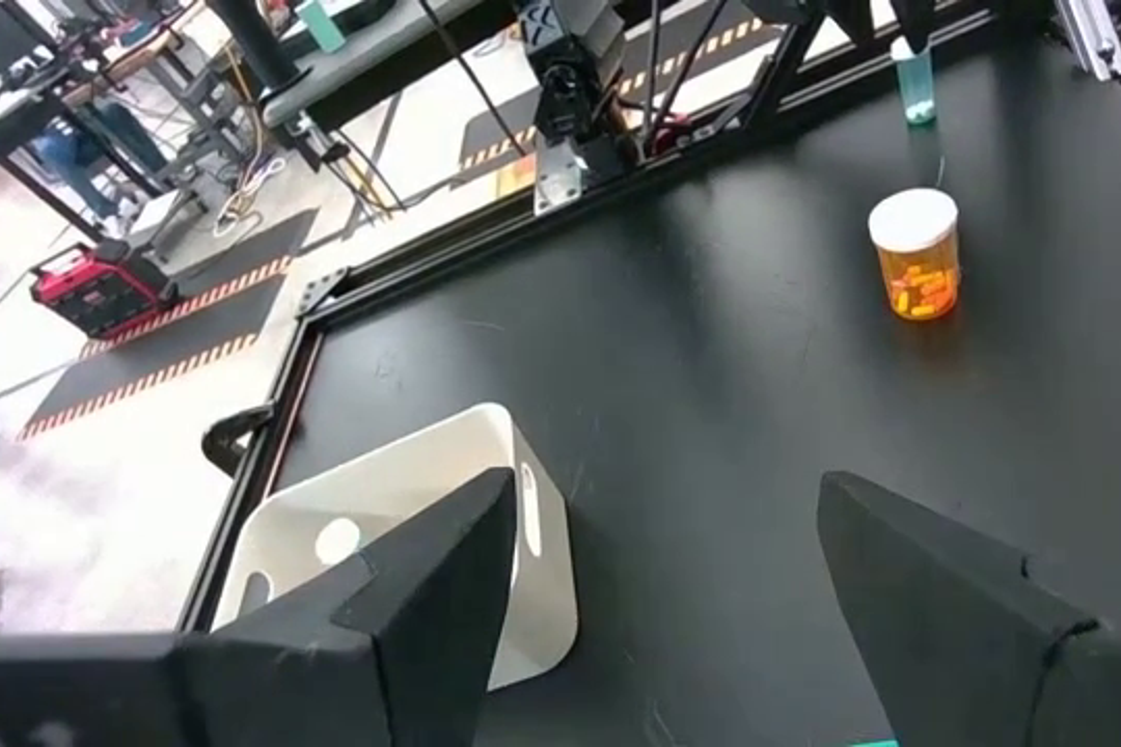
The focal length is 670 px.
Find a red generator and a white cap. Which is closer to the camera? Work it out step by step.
Red generator: at (102, 287), depth ≈ 308.6 cm
White cap: at (910, 220), depth ≈ 37.3 cm
Compare the depths: 37.3 < 308.6
Closer: white cap
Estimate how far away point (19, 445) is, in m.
2.95
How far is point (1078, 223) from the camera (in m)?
0.41
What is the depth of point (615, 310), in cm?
54.2
